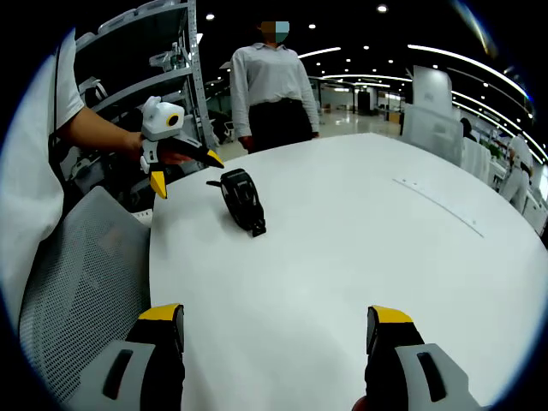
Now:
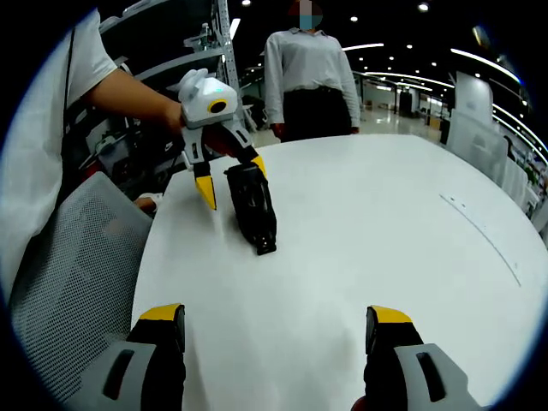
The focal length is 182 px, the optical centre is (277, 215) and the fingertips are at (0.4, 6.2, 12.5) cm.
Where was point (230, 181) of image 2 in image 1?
[224, 184]
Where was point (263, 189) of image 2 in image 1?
[252, 187]
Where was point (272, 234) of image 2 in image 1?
[261, 220]
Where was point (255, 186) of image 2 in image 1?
[246, 184]
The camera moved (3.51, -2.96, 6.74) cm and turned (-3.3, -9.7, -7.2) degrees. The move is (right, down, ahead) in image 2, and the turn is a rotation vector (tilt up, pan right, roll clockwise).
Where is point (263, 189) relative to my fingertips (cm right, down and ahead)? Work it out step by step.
Match in image 1: (252, 187)
Lens distortion: small
With the camera's turn undone = (252, 187) rotated by (3.3, 9.7, 7.2) degrees = (287, 175)
Parallax in x = 287 - 263 = 24 px
Pixels from centre = 287 - 277 = 10 px
Depth = (focal length * move right - pixels from centre * move ahead) / parallax = (182 * 3.51 - 10 * 6.74) / 24 = (638.82 - 67.4) / 24 = 571.42 / 24 = 23.8 cm
Right of the camera = (x - centre x) * depth / focal length = (263 - 277) * 23.8 / 182 = -1.8 cm
Down from the camera = (y - centre y) * depth / focal length = (189 - 215) * 23.8 / 182 = -3.4 cm
Offset = (right, down, depth) - fingertips = (-1.8, -3.4, 23.8) - (0.4, 6.2, 12.5) = (-2.2, -9.6, 11.3) cm
Between the fingers? no
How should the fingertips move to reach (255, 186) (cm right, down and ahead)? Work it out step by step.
Match in image 1: (246, 184)
Lens distortion: small
With the camera's turn undone = (246, 184) rotated by (3.3, 9.7, 7.2) degrees = (282, 172)
Parallax in x = 282 - 255 = 27 px
Pixels from centre = 282 - 277 = 5 px
Depth = (focal length * move right - pixels from centre * move ahead) / parallax = (182 * 3.51 - 5 * 6.74) / 27 = (638.82 - 33.7) / 27 = 605.12 / 27 = 22.4 cm
Right of the camera = (x - centre x) * depth / focal length = (255 - 277) * 22.4 / 182 = -2.7 cm
Down from the camera = (y - centre y) * depth / focal length = (186 - 215) * 22.4 / 182 = -3.6 cm
Offset = (right, down, depth) - fingertips = (-2.7, -3.6, 22.4) - (0.4, 6.2, 12.5) = (-3.1, -9.8, 9.9) cm
Between the fingers? no
